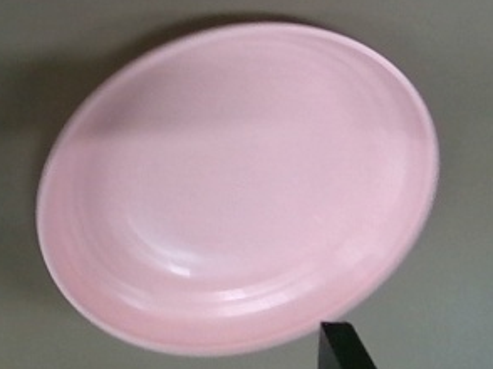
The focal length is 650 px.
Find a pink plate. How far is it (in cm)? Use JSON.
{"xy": [238, 188], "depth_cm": 34.1}
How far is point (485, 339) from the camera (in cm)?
44.1
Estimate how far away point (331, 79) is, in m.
0.313
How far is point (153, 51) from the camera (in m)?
0.300
